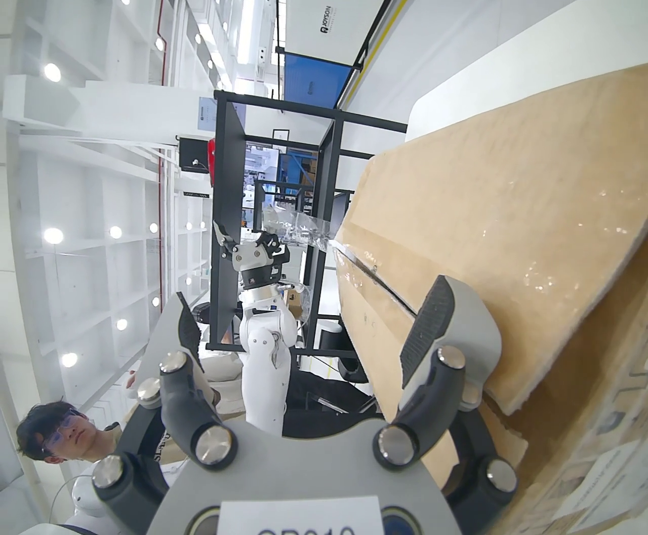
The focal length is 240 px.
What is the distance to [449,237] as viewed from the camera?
143 mm

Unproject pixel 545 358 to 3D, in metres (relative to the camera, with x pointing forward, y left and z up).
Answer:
(0.082, -0.080, -0.030)

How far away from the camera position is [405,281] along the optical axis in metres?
0.17

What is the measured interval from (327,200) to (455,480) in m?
0.72

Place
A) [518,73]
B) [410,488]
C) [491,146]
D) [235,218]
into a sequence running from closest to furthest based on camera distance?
[410,488], [491,146], [518,73], [235,218]

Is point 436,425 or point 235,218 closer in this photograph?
point 436,425

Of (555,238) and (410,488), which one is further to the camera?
(555,238)

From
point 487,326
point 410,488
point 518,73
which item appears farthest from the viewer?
point 518,73

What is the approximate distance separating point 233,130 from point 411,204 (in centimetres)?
73.5

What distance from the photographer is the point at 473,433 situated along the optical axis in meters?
0.07

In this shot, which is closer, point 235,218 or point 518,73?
point 518,73

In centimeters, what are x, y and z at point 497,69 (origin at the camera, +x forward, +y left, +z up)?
(30.1, -24.5, 27.7)

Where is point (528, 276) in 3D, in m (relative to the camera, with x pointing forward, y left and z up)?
(0.095, -0.085, -0.002)

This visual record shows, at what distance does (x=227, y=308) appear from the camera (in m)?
0.87

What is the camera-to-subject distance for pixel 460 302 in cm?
8.2

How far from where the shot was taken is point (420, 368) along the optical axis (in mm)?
76

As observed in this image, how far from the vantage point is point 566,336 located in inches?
3.06

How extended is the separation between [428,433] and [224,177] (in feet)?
2.49

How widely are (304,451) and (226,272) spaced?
799 mm

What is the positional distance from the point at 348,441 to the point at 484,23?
169.7 centimetres

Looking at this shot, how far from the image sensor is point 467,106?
36.4 cm

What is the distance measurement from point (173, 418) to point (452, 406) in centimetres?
7.3

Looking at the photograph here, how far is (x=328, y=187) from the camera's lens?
0.73m
